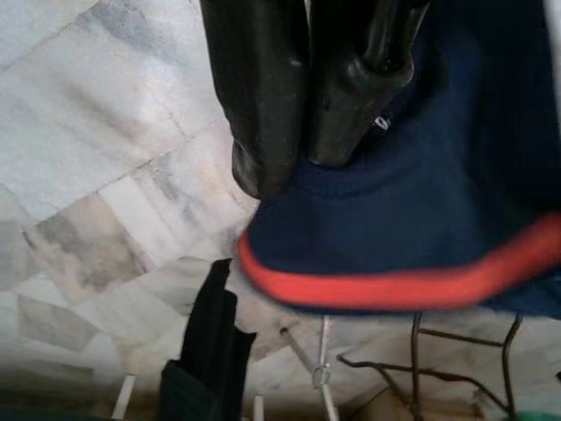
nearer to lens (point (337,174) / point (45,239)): point (337,174)
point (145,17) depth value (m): 0.681
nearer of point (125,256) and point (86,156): point (86,156)
